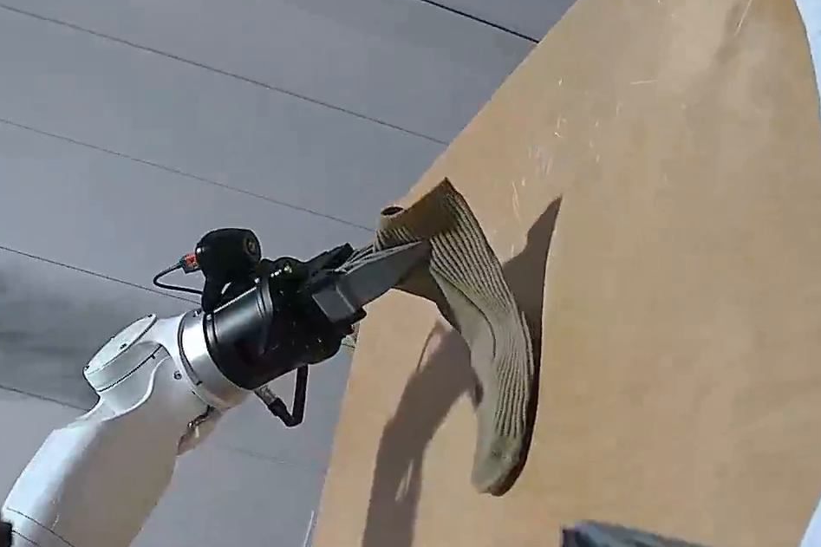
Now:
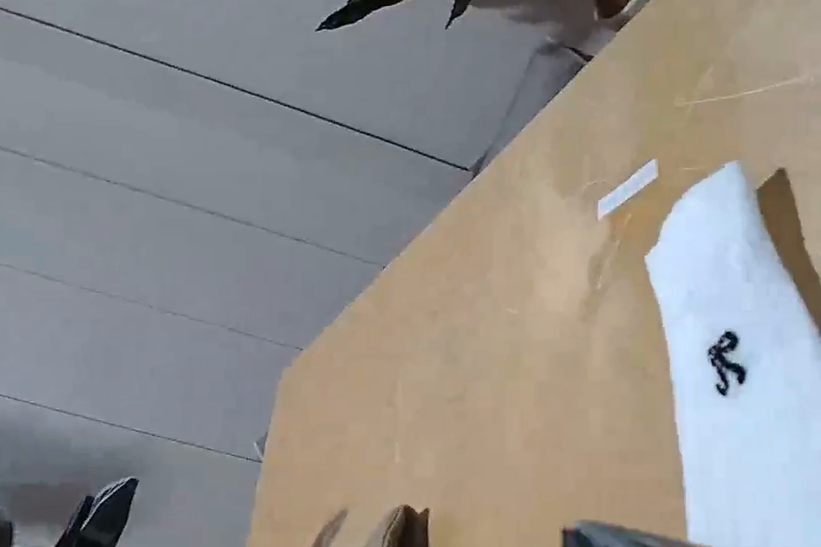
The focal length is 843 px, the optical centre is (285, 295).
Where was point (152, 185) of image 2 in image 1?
[245, 70]
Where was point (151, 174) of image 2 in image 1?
[245, 58]
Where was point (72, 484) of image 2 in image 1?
hidden
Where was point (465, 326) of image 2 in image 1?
[589, 112]
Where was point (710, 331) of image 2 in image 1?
out of view
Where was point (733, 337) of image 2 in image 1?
out of view
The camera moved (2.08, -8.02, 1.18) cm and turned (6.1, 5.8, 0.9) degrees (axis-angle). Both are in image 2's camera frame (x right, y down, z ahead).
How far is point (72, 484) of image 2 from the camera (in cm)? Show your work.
In image 1: hidden, so can't triangulate
Depth by eye ≈ 243.6 cm
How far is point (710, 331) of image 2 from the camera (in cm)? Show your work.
In image 1: out of view, so can't triangulate
Depth by eye ≈ 29.0 cm
